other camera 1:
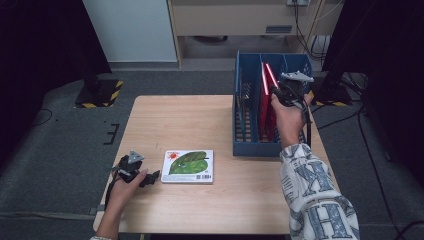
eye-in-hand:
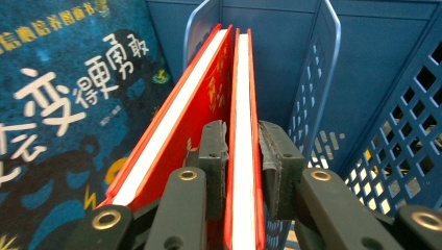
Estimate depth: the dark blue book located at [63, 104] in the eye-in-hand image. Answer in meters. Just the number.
0.135
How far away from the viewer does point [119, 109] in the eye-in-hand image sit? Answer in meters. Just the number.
0.179
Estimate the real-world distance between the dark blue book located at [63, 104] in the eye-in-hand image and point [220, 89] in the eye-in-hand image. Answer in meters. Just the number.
0.102
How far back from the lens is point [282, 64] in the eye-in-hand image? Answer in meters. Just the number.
0.213
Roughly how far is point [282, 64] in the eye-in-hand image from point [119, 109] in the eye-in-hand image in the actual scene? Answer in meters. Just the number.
0.149
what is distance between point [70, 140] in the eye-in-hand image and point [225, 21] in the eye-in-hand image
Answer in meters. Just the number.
0.152
